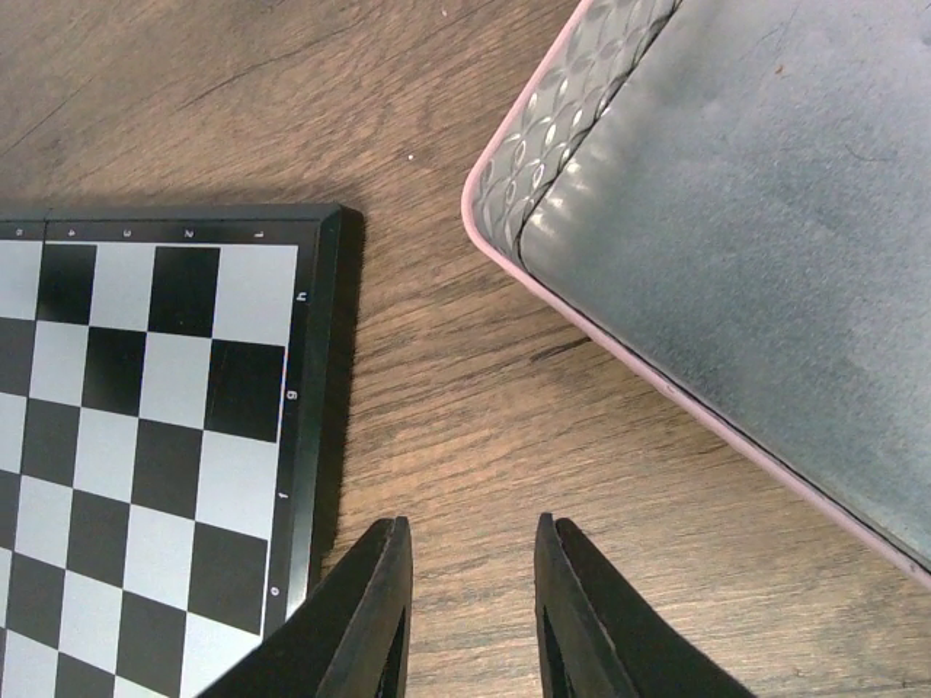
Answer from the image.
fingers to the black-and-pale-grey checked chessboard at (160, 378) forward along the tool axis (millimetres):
106
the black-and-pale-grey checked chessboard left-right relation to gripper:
left
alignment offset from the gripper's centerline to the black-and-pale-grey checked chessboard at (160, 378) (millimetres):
left 112 / down 24
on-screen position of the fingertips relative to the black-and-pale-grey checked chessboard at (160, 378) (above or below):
below
